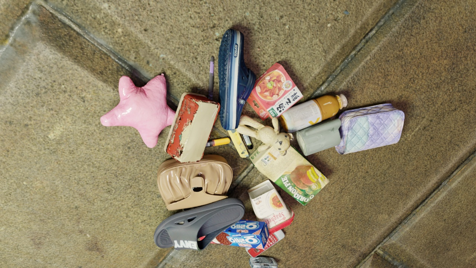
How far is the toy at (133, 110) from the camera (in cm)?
83.6
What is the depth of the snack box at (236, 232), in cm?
99.6
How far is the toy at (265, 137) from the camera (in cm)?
91.2
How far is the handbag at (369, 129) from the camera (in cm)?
102.5
